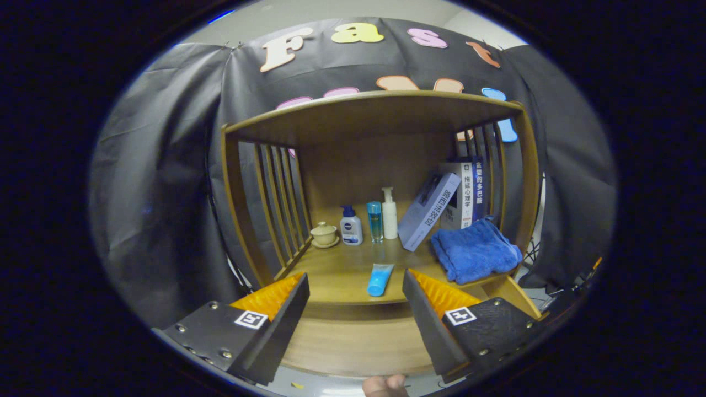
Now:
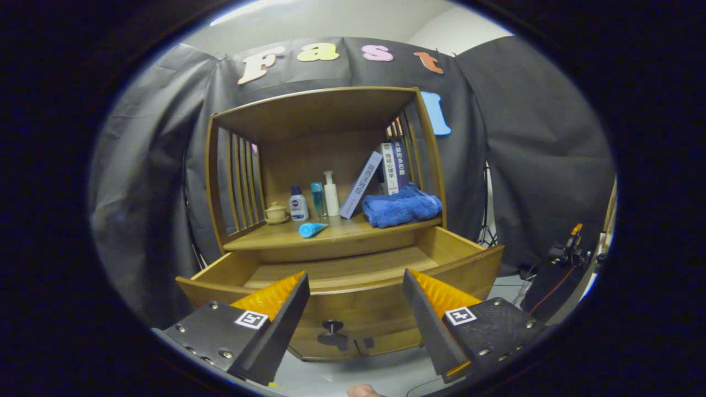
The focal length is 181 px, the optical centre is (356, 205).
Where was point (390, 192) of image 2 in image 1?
[463, 223]
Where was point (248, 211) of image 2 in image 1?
[290, 233]
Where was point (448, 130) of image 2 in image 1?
[514, 136]
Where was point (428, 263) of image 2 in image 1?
hidden
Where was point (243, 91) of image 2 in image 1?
[269, 80]
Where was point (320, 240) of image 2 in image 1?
[393, 301]
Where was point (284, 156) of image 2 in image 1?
[330, 162]
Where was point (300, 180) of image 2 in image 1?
[352, 192]
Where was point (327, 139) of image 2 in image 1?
[384, 142]
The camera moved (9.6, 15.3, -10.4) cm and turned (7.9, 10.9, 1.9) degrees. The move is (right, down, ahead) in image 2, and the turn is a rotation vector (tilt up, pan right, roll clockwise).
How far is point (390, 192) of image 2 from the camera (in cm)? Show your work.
Match in image 1: (463, 223)
Lens distortion: too large to triangulate
Depth by eye: about 56.0 cm
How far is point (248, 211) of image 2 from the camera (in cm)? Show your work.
Match in image 1: (290, 233)
Lens distortion: too large to triangulate
Depth by eye: about 52.7 cm
